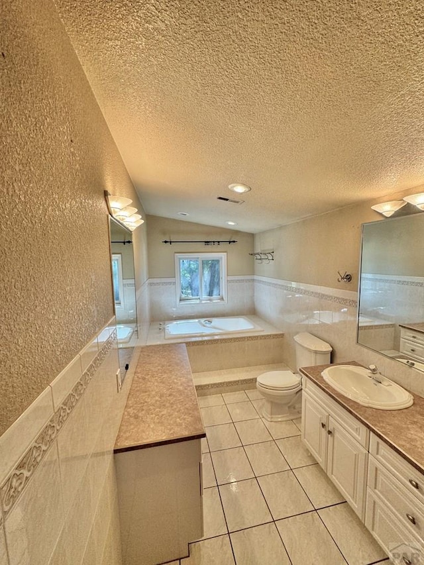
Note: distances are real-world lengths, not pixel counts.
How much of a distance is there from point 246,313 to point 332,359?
2211mm

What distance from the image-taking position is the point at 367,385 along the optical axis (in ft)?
5.84

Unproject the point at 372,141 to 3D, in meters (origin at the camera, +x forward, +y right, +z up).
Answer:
(1.05, 0.75, 0.66)

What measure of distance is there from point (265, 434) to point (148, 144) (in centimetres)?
270

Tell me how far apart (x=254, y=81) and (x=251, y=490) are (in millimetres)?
2484

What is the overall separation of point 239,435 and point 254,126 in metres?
2.57

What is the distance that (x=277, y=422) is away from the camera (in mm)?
2434

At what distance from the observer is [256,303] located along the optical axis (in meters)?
4.45

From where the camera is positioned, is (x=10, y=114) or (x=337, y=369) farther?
(x=337, y=369)

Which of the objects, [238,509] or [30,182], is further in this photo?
[238,509]

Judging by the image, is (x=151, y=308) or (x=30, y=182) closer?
(x=30, y=182)

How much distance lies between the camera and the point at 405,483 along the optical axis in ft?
3.75

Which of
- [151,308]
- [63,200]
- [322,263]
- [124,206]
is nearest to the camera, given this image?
[63,200]

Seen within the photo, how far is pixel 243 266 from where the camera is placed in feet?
14.7

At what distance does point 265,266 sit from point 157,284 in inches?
78.5

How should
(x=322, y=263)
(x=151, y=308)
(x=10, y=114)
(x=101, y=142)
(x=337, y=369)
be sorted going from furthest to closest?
(x=151, y=308)
(x=322, y=263)
(x=337, y=369)
(x=101, y=142)
(x=10, y=114)

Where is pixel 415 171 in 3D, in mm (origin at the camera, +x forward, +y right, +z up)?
(1358, 1222, 666)

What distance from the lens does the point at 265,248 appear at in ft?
13.0

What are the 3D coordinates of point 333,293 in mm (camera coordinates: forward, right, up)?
(2355, 1269, -111)

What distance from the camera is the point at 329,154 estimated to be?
1.21 m

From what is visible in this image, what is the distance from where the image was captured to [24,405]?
47 cm

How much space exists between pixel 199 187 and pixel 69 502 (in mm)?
2105

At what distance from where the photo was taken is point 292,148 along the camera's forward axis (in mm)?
1203
